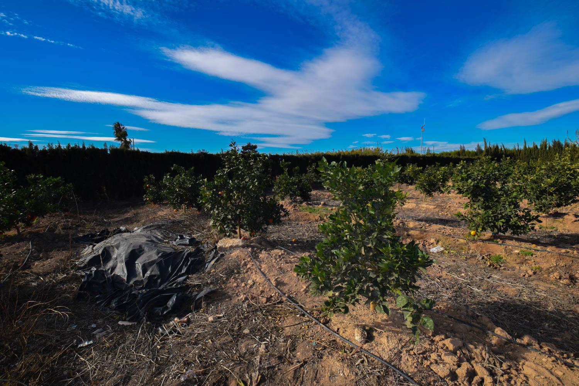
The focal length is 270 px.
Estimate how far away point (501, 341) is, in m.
2.391
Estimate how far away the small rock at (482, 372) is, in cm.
203.9
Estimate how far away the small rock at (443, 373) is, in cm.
202.7
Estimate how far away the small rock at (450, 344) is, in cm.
224.0
